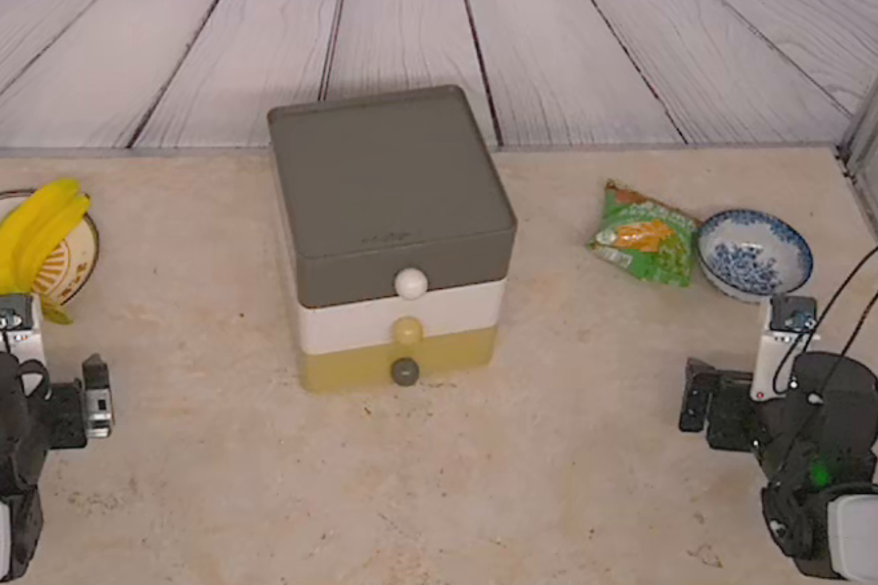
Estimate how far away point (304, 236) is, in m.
0.88
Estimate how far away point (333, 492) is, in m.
0.95
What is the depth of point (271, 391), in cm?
102.3
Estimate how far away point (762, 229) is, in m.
1.10
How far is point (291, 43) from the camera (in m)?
1.15
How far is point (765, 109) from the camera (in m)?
1.24
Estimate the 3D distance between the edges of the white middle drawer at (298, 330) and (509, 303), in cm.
20.1
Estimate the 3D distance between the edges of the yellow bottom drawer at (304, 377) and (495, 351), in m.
0.20
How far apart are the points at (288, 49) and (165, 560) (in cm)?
57.5
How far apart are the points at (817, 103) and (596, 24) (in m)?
0.32
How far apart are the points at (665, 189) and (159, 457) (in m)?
0.67
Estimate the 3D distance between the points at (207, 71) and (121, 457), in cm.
46.1
